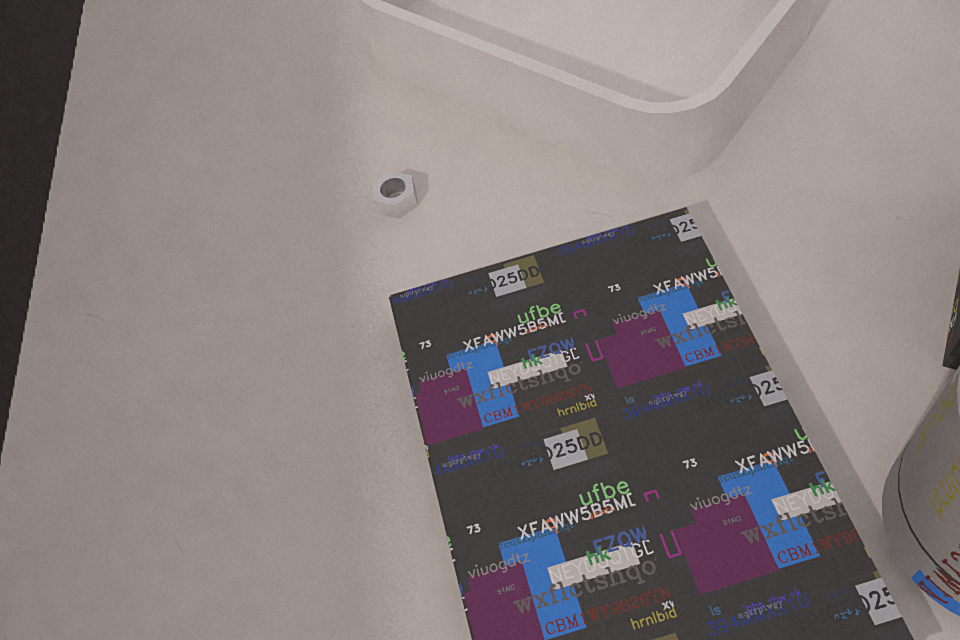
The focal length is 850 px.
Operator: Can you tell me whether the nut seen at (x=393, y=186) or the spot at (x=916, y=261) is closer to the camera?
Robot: spot at (x=916, y=261)
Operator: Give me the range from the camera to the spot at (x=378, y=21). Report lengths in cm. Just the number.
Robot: 43.3
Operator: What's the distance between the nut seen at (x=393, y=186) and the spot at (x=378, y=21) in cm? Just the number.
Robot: 8.9
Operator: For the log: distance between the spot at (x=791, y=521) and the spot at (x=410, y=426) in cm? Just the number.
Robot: 14.8
